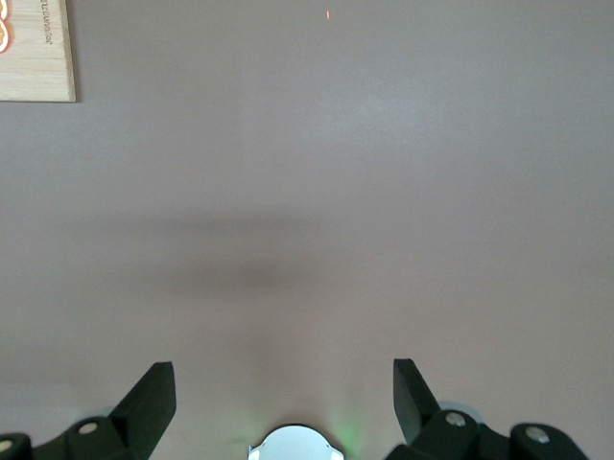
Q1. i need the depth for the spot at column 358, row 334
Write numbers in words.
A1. sixty-nine centimetres

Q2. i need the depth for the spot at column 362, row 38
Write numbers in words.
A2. fifty-nine centimetres

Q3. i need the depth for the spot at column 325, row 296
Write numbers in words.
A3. sixty-eight centimetres

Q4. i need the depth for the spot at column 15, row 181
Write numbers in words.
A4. sixty-six centimetres

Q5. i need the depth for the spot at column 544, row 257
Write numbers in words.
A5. sixty-five centimetres

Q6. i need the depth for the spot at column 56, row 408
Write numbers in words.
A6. seventy-five centimetres

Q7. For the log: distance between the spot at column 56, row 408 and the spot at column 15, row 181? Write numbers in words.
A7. forty-six centimetres

